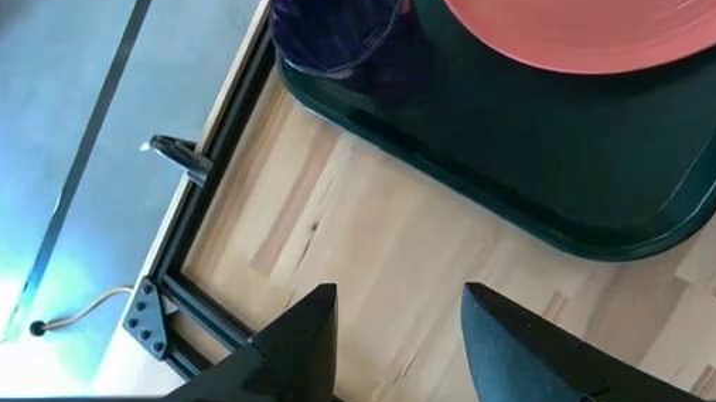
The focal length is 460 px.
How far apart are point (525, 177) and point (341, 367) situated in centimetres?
21.5

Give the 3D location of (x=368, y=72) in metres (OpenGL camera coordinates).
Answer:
(0.007, 0.080, -0.290)

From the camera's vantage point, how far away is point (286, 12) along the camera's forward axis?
30.0cm

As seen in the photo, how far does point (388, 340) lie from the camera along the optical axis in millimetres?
370

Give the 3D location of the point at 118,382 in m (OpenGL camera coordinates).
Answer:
(-0.255, -0.194, -0.477)

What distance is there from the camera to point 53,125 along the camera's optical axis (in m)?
1.867

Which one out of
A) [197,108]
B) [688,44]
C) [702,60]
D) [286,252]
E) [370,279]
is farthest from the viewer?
[197,108]

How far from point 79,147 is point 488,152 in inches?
73.92

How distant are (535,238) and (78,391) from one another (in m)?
1.955

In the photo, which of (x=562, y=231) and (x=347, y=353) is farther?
(x=347, y=353)

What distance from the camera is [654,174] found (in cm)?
30.2

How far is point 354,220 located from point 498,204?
0.122 meters

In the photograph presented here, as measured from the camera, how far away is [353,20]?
13.56 inches

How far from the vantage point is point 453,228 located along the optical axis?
355 mm

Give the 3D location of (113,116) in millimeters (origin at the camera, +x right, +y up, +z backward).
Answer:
(-910, 312, -1728)

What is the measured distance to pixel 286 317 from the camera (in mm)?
84

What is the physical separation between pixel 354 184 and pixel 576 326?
20.2cm

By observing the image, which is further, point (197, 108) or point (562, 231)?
point (197, 108)

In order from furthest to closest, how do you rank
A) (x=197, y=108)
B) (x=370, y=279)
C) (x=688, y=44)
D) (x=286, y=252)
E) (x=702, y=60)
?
1. (x=197, y=108)
2. (x=286, y=252)
3. (x=370, y=279)
4. (x=702, y=60)
5. (x=688, y=44)

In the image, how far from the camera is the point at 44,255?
6.048 ft

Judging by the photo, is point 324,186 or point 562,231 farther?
point 324,186

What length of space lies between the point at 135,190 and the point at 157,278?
4.462 feet

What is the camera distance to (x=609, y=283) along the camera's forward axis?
0.309 meters
